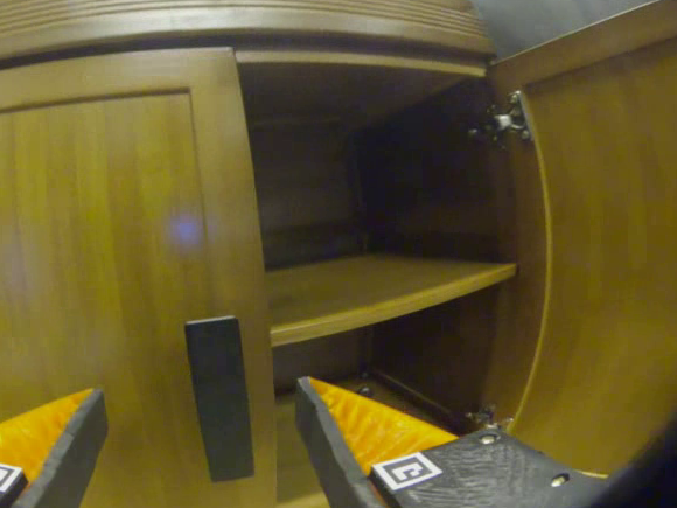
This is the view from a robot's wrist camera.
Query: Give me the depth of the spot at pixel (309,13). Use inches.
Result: Estimated at 5.3 inches.
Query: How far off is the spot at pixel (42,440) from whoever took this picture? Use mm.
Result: The spot at pixel (42,440) sits about 72 millimeters away.
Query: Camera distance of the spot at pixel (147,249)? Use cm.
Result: 11.8 centimeters, roughly.
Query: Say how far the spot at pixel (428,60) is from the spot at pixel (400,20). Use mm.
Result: That's roughly 29 millimeters.
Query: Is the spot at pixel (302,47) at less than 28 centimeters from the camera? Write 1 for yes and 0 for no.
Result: 1
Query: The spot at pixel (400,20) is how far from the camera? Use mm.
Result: It's 157 millimeters away.
